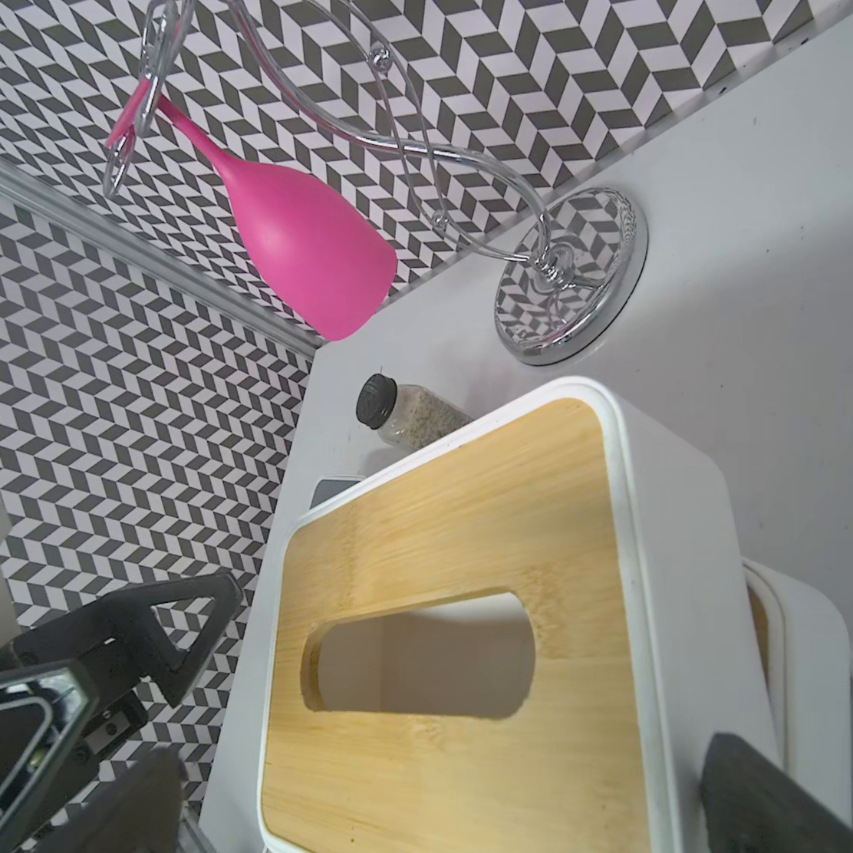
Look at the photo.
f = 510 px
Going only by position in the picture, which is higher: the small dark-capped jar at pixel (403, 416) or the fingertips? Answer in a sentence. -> The small dark-capped jar at pixel (403, 416) is higher in the picture.
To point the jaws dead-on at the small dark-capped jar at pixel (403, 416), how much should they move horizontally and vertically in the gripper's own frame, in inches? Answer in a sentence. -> The gripper should go 0.1 inches to the left and 2.6 inches down.
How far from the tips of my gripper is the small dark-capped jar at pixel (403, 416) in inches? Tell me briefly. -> approx 14.0 inches
